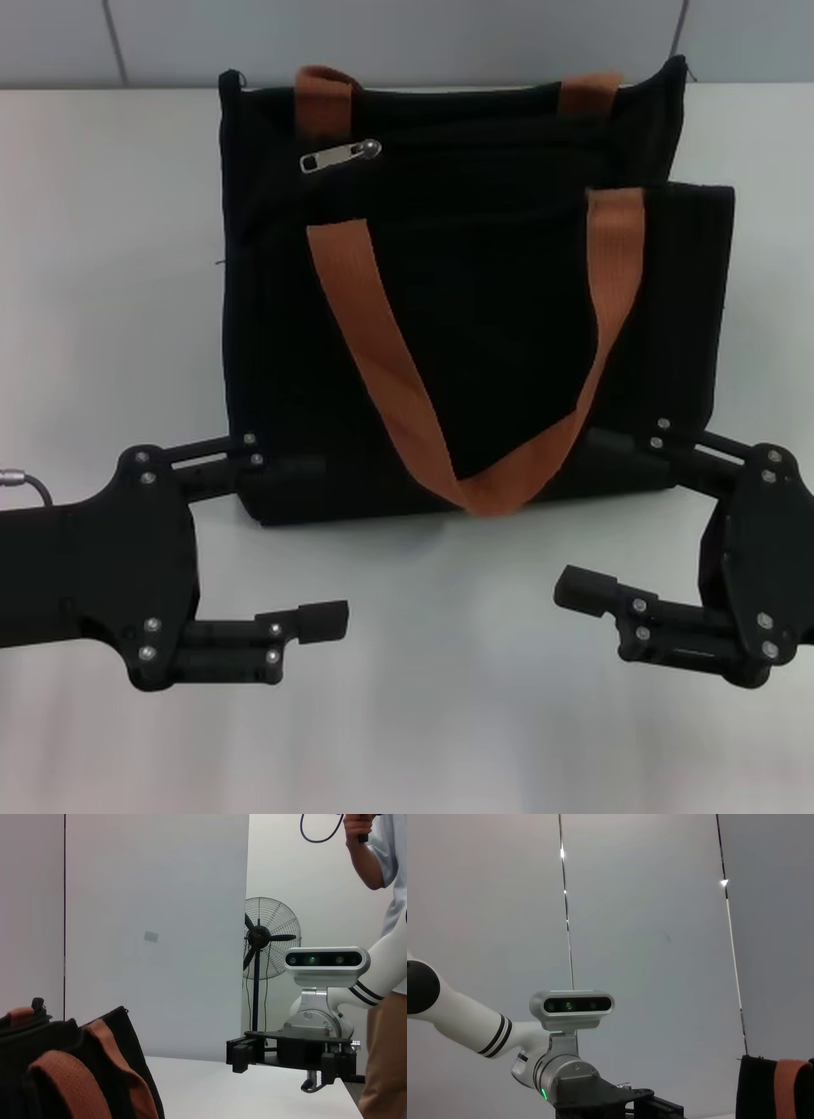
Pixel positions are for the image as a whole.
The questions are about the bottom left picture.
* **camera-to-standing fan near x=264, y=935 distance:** 2.69m
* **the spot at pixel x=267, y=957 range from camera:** 2.78m
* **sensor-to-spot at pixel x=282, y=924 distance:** 2.76m
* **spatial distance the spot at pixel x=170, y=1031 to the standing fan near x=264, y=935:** 1.95m
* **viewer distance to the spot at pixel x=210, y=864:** 0.80m
